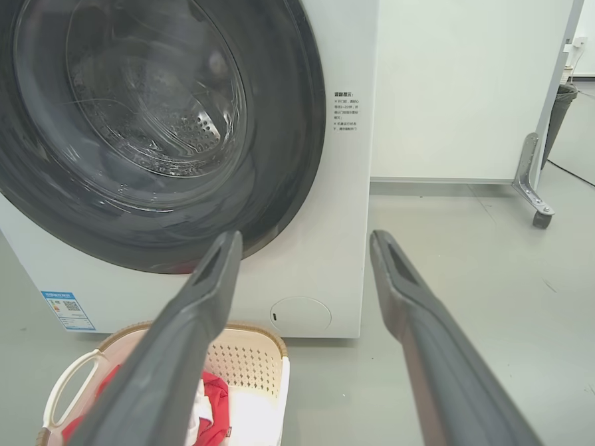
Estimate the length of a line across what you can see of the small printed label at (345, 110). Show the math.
Actual size ≈ 4.4 cm
Edge pixels: (345, 92), (345, 131)
Size in the image = 131 − 92 = 39 px
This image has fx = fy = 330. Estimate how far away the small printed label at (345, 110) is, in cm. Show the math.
Distance from the camera = focal length × actual size ÷ size in the image = 330 × 4.4 ÷ 39 = 37.2 cm
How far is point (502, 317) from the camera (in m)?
0.681
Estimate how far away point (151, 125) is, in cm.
46.0
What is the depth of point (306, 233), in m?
0.487
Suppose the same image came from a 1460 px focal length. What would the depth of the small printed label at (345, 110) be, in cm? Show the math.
Distance from the camera = focal length × actual size ÷ size in the image = 1460 × 4.4 ÷ 39 = 164.7 cm
